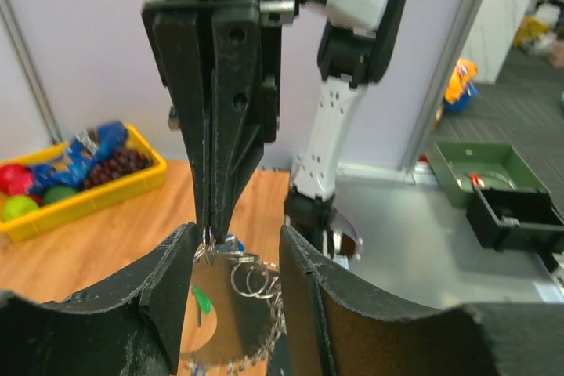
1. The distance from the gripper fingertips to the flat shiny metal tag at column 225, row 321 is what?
8.5 centimeters
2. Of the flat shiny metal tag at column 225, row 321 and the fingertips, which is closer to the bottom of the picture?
the flat shiny metal tag at column 225, row 321
